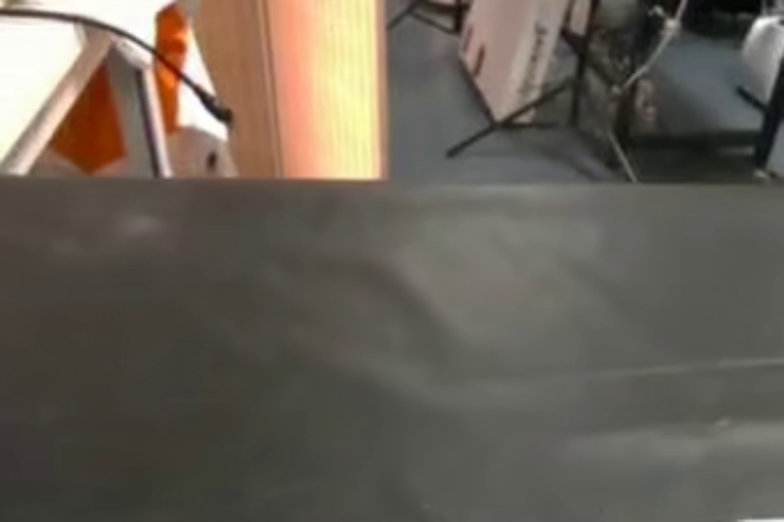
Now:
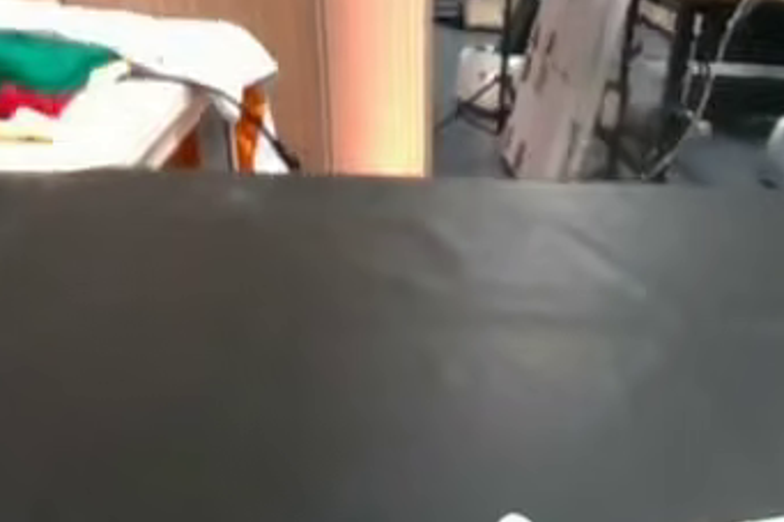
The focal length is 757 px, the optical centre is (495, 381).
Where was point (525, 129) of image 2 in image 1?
[485, 31]
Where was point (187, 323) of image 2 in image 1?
[64, 466]
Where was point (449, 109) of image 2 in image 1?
[401, 6]
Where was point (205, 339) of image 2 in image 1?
[89, 500]
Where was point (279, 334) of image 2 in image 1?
[196, 483]
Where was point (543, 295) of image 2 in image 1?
[554, 387]
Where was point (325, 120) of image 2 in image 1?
[263, 28]
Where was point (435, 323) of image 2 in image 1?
[414, 449]
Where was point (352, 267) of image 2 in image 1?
[297, 347]
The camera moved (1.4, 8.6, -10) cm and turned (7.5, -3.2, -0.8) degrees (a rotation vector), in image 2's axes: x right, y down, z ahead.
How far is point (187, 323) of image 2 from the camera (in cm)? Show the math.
Same point in image 1: (64, 466)
Lens distortion: small
Without the rotation = (64, 466) rotated by (-7.5, 3.2, 0.8) degrees = (108, 559)
Disparity in y = 559 - 323 = 236 px
Pixels from centre = 559 - 381 = 178 px
Depth = (focal length * move down - pixels from centre * move ahead) / disparity = (757 * 8.6 - 178 * (-10)) / 236 = (6510.2 - (-1780)) / 236 = 8290.2 / 236 = 35.1 cm
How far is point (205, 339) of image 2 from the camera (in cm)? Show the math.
Same point in image 1: (89, 500)
Lens distortion: small
Without the rotation = (89, 500) rotated by (-7.5, 3.2, 0.8) degrees = (129, 594)
Disparity in y = 594 - 339 = 255 px
Pixels from centre = 594 - 381 = 213 px
Depth = (focal length * move down - pixels from centre * move ahead) / disparity = (757 * 8.6 - 213 * (-10)) / 255 = (6510.2 - (-2130)) / 255 = 8640.2 / 255 = 33.9 cm
